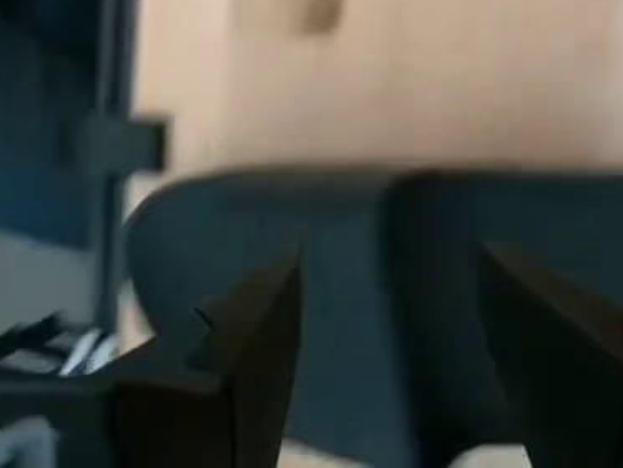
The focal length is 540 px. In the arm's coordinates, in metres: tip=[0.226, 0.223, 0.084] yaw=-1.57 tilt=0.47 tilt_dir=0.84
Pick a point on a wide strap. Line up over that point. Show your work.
Wide strap: at (422, 243)
Spot straight below the gripper: (440, 226)
Error right in the picture ≈ -0.005 m
Error up in the picture ≈ -0.005 m
Picture right, in the arm's axes = (cos(yaw), sin(yaw)) = (cos(-1.57), sin(-1.57)) = (0.001, -1.000)
Picture up, in the arm's axes = (-sin(yaw), cos(yaw)) = (1.000, 0.001)
Move = error right × picture right + error up × picture up = -0.005 × (0.001, -1.000) + (-0.005) × (1.000, 0.001) = (-0.005, 0.005) m
New position = tip + move = (0.226, 0.223) + (-0.005, 0.005) = (0.221, 0.228) m
Distance to move = √((-0.005)² + 0.005²) = 0.007 m
Lined up before moving (within 0.02 m)? 0.007 < 0.02, so yes
